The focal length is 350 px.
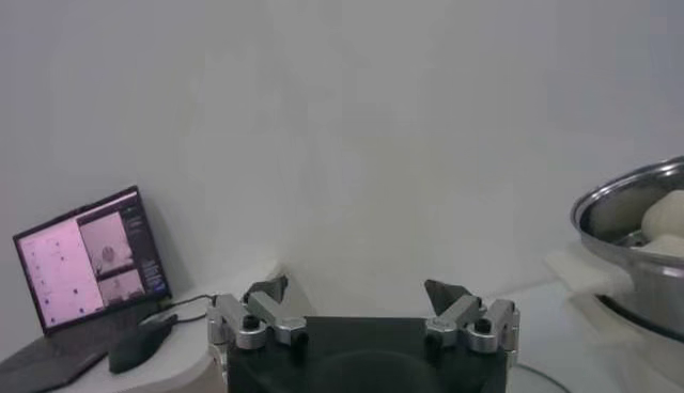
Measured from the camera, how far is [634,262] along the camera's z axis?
29.2cm

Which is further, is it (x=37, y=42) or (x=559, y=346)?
(x=37, y=42)

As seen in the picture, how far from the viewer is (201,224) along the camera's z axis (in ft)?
2.500

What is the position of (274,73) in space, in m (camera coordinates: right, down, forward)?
(-0.134, -0.240, 0.674)

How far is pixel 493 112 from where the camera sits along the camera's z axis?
0.619 m

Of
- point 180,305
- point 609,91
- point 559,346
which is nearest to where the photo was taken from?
point 559,346

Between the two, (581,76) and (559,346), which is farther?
(581,76)

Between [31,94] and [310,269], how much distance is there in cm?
73.4

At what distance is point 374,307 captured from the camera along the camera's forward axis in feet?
2.396

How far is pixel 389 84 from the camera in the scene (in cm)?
64.1

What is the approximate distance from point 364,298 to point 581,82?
0.556 m

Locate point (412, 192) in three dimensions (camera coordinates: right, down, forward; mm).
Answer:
(131, -10, 673)

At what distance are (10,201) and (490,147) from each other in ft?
3.575

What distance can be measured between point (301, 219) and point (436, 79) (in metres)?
0.371

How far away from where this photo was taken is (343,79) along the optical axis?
25.76 inches

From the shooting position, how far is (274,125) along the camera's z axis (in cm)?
69.5

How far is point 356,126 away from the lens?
0.667m

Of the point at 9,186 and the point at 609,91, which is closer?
the point at 609,91

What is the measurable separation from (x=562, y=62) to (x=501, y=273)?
389 millimetres

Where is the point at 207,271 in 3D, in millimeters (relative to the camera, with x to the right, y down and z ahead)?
(-302, 164, 779)

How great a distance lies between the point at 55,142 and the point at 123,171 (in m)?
0.181

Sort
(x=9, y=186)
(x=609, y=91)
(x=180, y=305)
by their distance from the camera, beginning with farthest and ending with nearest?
(x=9, y=186), (x=180, y=305), (x=609, y=91)

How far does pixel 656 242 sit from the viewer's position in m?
0.338
